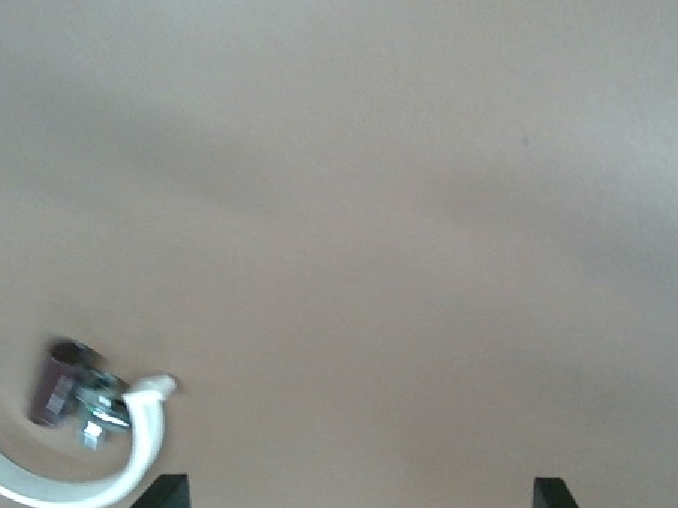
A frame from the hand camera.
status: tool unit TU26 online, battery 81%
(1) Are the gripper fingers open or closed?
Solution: The fingers are open, with a wide gap between them.
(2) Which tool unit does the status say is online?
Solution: Tool unit TU26
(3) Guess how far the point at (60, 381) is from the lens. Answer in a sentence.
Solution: It's roughly 43.1 cm from the lens.
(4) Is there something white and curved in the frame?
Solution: Yes, there's a curved white piece at the lower left.
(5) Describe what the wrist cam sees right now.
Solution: A mostly bare, beige-grey surface with soft shadows fills the view. At the lower left there's a curved white piece next to a blurry dark reddish-brown cylinder and some shiny metallic or clear parts. Two black gripper tips poke in at the bottom edge.
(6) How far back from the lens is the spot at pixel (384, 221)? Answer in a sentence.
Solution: The camera is 39.1 cm from the spot at pixel (384, 221).
